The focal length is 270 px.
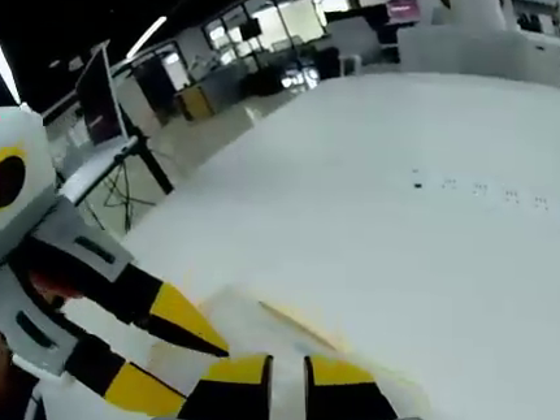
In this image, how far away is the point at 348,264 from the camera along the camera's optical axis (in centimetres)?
26.6

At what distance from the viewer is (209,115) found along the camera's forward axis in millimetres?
4655

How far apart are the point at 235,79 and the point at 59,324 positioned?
17.229ft

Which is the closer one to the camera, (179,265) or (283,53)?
(179,265)

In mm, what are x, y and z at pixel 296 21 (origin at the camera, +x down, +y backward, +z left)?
(-3506, -4233, -298)

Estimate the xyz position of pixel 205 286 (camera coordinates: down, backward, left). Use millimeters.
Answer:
(91, -314, 90)

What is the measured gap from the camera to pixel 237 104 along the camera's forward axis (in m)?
4.778

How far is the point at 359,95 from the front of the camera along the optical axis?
67.5 cm

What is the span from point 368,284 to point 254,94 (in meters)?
5.098

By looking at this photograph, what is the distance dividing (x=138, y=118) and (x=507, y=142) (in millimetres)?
5602

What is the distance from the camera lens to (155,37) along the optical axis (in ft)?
14.463

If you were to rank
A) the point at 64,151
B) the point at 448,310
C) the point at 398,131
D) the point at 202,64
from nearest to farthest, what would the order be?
the point at 448,310 → the point at 398,131 → the point at 64,151 → the point at 202,64

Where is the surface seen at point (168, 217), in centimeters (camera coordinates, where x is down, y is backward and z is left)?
(1.2, -50.3, 21.6)

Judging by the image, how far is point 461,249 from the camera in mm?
224

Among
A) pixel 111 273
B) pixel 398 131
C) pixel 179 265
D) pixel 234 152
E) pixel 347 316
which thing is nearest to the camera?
pixel 111 273

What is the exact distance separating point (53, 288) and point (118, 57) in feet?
20.351

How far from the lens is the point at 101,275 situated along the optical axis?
0.115 metres

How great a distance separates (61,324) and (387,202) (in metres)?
0.329

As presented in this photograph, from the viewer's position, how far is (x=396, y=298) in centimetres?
21.5

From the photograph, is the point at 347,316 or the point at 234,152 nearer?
the point at 347,316

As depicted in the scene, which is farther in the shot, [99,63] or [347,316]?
[99,63]

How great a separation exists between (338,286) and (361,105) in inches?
19.67

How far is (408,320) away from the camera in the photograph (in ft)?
0.639
